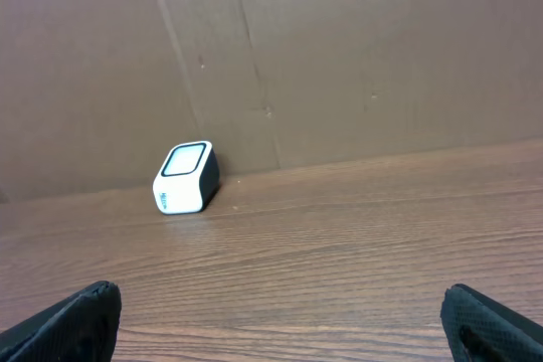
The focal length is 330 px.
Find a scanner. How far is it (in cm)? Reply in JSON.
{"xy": [186, 178], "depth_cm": 55.1}
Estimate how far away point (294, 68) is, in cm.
57.4
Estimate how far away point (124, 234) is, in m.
0.545
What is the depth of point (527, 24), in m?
0.485
